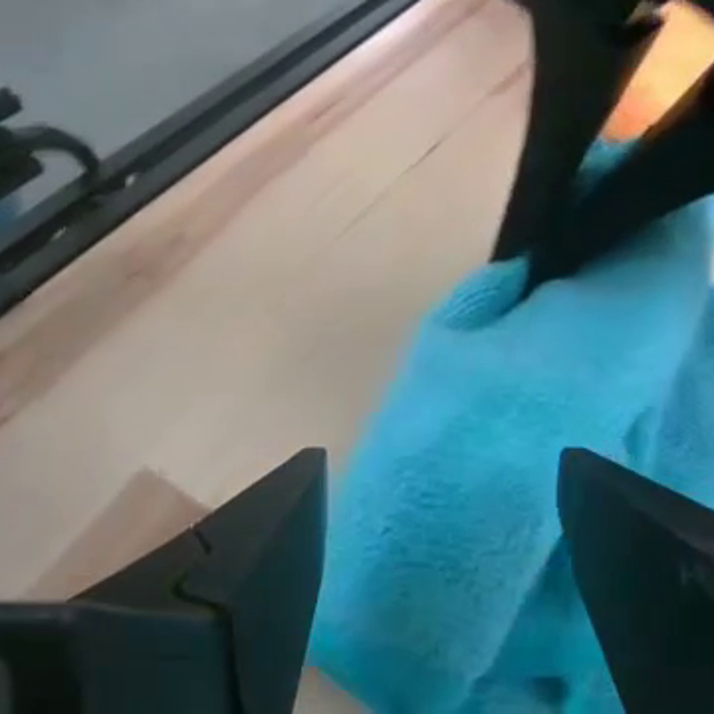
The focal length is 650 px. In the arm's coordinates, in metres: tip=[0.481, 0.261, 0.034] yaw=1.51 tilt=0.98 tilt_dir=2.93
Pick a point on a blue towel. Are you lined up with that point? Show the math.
Blue towel: pixel (480, 516)
Going straight down, the gripper lands at: (412, 515)
Offset right in the picture ≈ 0.013 m
Offset up in the picture ≈ 0.000 m
Picture right, in the arm's axes = (cos(yaw), sin(yaw)) = (cos(1.51), sin(1.51)) = (0.061, 0.998)
Picture up, in the arm's axes = (-sin(yaw), cos(yaw)) = (-0.998, 0.061)
Move = offset right × picture right + offset up × picture up = 0.013 × (0.061, 0.998) + 0.000 × (-0.998, 0.061) = (0.001, 0.013) m
New position = tip + move = (0.481, 0.261) + (0.001, 0.013) = (0.482, 0.274) m
Length of the move = √(0.001² + 0.013²) = 0.013 m
Lined up (within 0.02 m)? 0.013 < 0.02, so yes
